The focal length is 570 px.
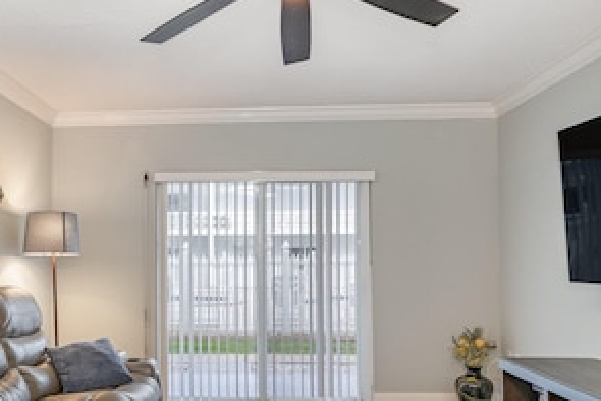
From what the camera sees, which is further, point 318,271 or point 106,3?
point 318,271

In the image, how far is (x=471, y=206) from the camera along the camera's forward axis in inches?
206

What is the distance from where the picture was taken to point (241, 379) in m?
5.06

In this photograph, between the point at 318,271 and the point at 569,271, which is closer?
the point at 569,271

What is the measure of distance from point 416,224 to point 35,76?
332 centimetres

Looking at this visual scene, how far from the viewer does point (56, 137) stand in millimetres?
4955

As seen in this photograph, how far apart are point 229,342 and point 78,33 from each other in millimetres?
2968

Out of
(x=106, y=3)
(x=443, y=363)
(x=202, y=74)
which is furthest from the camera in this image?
(x=443, y=363)

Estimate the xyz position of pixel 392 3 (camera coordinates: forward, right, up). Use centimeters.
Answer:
(221, 31, 70)

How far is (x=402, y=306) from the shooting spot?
511 centimetres

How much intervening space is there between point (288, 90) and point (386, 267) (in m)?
1.75

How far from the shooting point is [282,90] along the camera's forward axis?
458cm

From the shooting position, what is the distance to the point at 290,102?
4.93 m

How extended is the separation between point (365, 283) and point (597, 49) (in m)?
2.39

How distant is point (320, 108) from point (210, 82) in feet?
3.85

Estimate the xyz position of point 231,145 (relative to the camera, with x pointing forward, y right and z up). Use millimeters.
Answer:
(5119, -645, 475)

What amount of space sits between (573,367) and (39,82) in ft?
12.8

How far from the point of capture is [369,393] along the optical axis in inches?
198

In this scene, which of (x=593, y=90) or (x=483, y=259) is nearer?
(x=593, y=90)

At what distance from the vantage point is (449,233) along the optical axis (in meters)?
5.22

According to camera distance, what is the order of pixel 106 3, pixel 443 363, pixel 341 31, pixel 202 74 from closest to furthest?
pixel 106 3, pixel 341 31, pixel 202 74, pixel 443 363

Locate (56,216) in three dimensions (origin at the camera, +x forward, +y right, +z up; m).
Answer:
(4.01, -1.81, -0.12)

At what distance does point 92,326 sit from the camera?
4.83 meters
